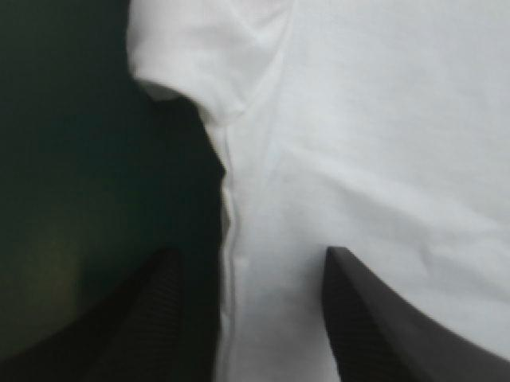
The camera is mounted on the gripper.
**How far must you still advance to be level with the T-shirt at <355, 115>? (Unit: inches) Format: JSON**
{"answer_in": 1.2}

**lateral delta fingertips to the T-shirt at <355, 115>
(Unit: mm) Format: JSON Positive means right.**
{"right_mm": 34}

